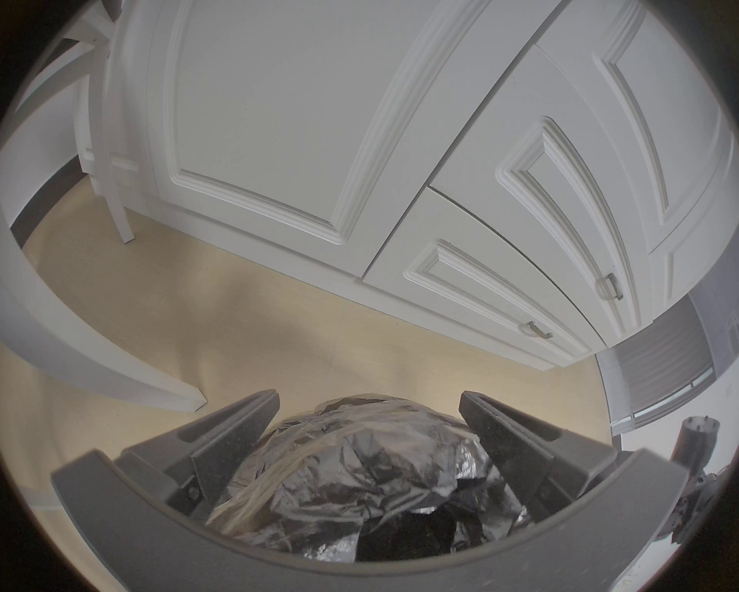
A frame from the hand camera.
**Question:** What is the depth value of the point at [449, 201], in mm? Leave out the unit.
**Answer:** 200

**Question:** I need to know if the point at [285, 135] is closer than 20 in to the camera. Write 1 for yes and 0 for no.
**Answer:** 1

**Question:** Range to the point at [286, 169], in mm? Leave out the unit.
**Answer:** 195

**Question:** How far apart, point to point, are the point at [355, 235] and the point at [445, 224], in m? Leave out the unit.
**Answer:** 0.12

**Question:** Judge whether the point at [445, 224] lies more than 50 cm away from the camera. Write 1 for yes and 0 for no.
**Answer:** 0

